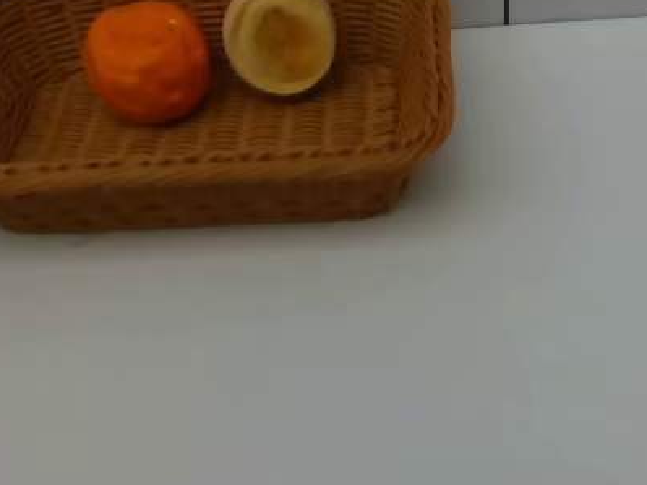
**Question:** distance camera point (276, 198)
**Answer:** 20.4 inches

**Question:** For point (323, 115) and point (516, 446), whose distance to the camera is larger?
**Answer:** Point (323, 115)

**Question:** what is distance of point (428, 80) to the camera
**Answer:** 20.5 inches

**Question:** How far is point (428, 80) to point (276, 198)?
**Answer:** 4.0 inches

**Question:** So how far away from us is point (20, 218) in this picture?
**Answer:** 21.2 inches

**Question:** what's the real distance point (20, 218) to point (323, 115)
**Answer:** 7.2 inches

**Question:** Report the point-to-point distance between point (148, 88) and point (516, 446).
**Answer:** 11.5 inches

**Question:** what depth is point (214, 2) at
**Answer:** 24.2 inches

